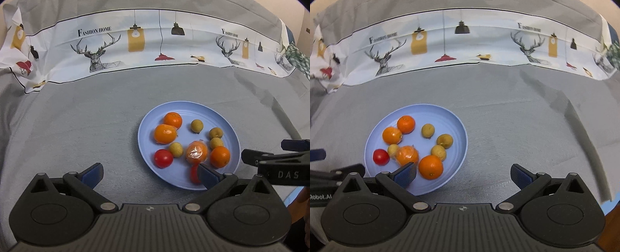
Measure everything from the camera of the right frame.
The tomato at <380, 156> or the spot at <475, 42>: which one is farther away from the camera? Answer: The spot at <475, 42>
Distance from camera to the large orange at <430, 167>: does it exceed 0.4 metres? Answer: Nope
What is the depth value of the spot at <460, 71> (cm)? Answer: Around 44 centimetres
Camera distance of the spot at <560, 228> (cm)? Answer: Around 4 centimetres
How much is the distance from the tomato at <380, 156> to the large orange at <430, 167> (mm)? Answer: Around 100 millimetres
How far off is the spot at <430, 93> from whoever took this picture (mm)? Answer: Around 371 millimetres
